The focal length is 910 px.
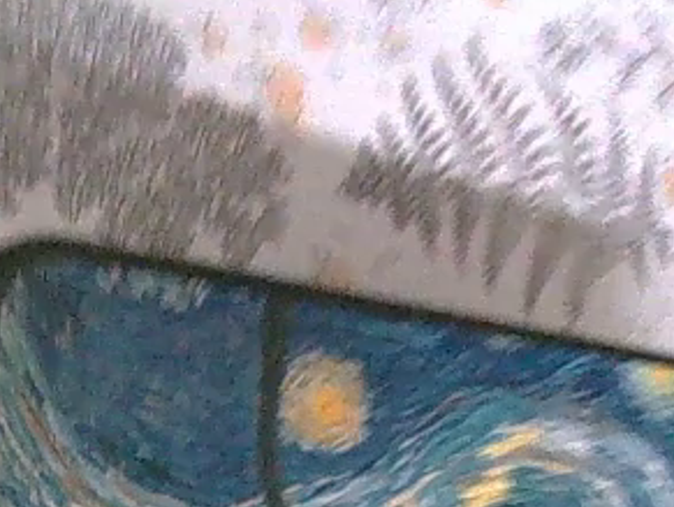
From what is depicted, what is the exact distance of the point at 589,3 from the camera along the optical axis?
1.241 ft

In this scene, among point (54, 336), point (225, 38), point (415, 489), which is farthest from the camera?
point (225, 38)

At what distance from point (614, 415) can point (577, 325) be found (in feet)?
0.443

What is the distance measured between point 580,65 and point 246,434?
0.267 meters

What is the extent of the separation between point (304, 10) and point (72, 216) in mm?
107

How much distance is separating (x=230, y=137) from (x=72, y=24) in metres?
0.051

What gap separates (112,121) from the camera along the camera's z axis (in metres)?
0.241

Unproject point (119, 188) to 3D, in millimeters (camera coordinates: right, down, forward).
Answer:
(-57, -17, 236)

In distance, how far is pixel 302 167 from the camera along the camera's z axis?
0.895 ft

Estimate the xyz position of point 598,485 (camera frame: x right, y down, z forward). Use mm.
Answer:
(53, 47, 182)

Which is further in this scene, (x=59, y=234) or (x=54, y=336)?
(x=59, y=234)

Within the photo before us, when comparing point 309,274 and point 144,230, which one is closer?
point 144,230

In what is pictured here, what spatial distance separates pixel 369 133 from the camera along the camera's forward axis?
292mm

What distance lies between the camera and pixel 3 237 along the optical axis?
215 millimetres

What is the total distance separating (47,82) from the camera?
0.234 metres

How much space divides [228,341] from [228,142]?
12.6 centimetres

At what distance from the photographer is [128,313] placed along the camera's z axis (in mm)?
136

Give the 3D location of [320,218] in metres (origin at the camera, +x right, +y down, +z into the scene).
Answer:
(-0.005, -0.010, 0.271)

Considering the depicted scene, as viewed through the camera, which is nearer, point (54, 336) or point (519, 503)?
point (54, 336)

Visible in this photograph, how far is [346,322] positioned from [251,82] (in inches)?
5.19

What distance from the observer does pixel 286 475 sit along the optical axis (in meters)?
0.143

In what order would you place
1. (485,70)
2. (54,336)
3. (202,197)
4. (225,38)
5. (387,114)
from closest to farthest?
(54,336) < (202,197) < (225,38) < (387,114) < (485,70)

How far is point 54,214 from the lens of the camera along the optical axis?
0.736ft
